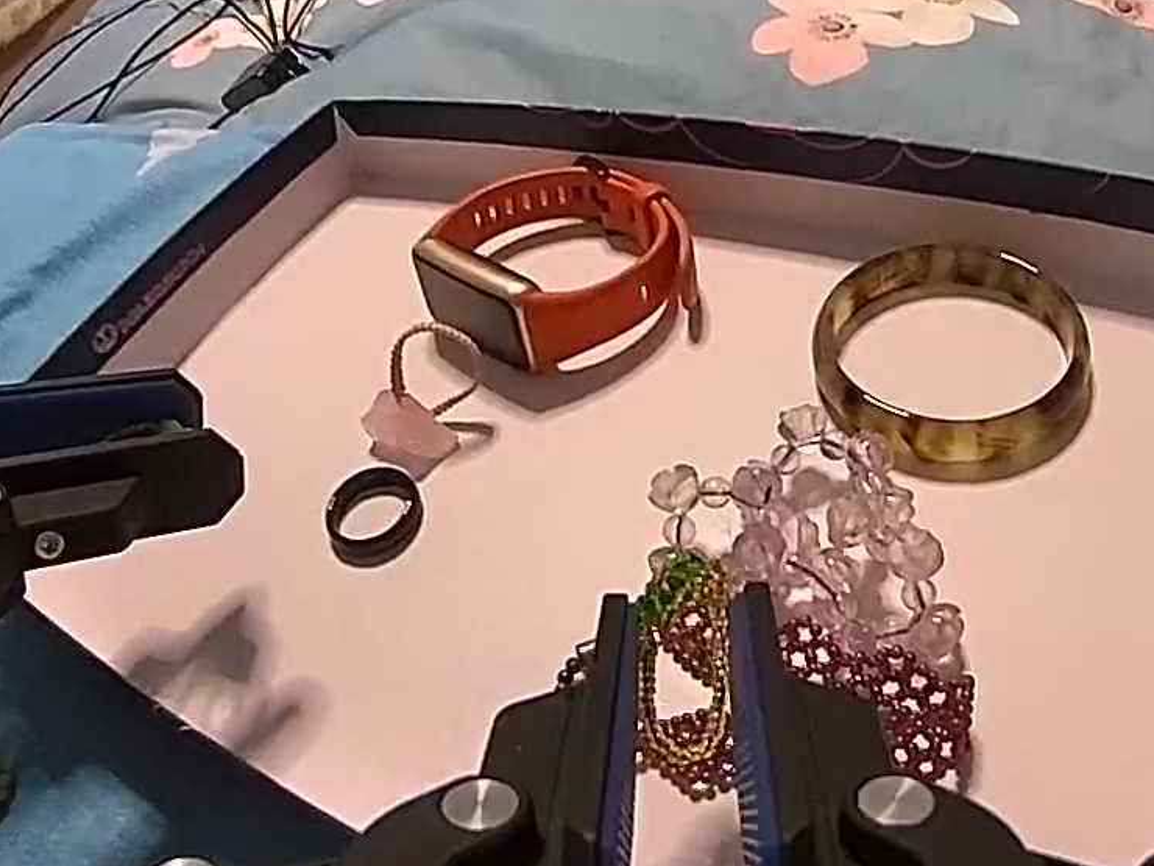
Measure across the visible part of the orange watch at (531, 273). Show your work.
Real size ≈ 6.8 cm
Edges: (429, 313), (683, 214)
Size in the image = √((683 - 429)² + (313 - 214)²) = 273 px
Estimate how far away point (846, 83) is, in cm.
43.0
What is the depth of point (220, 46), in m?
0.737
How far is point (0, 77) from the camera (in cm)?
167.5
